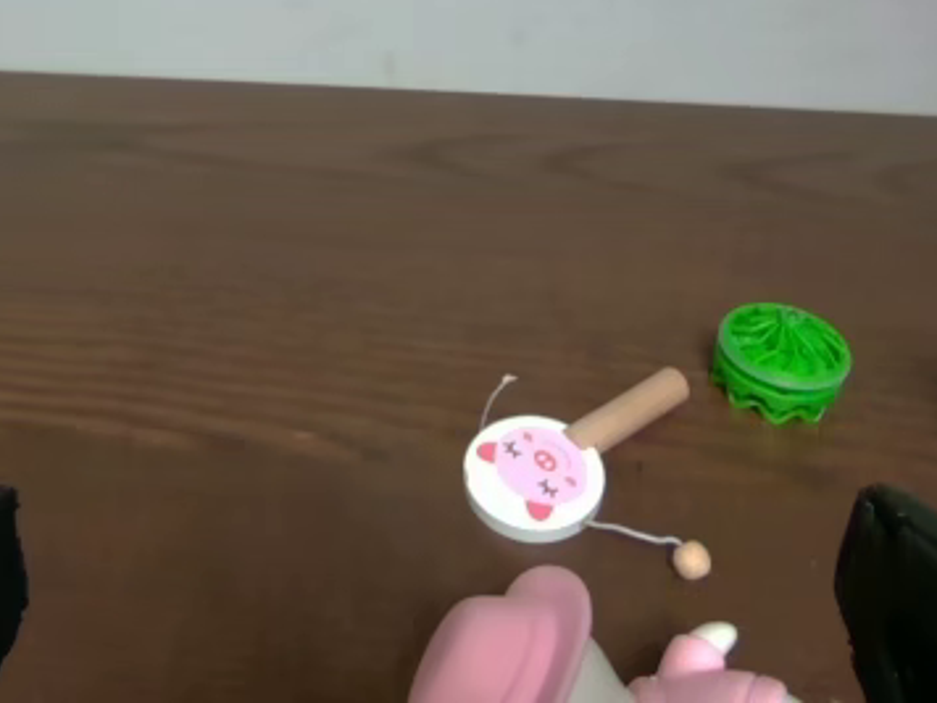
If the image were rotated 90 degrees counterclockwise, would the pink toy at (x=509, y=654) be above or below the wooden handle? below
Suppose a haze effect is added that grows stronger toward the top of the picture; which of the wooden handle or the pink toy looks hazier? the wooden handle
Which way, rightward or leftward in the camera's view, must the wooden handle be slid to knock into the pink toy? leftward
Scanning this photo from bottom to top, which do you reach first, the wooden handle or the pink toy? the pink toy
